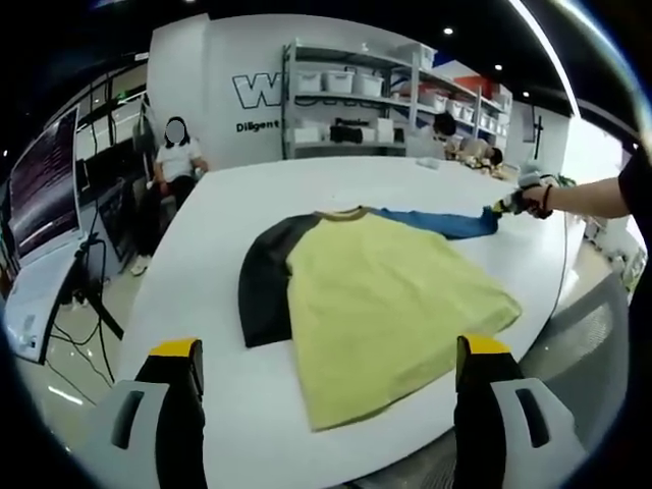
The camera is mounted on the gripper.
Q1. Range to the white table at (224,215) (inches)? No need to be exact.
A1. 21 in

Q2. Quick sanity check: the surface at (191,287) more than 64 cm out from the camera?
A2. no

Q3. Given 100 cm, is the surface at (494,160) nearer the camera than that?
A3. no

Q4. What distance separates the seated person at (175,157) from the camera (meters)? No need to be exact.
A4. 1.52 m

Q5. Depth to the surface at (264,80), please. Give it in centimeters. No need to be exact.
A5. 194 cm

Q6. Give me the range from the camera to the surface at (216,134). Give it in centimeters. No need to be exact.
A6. 206 cm

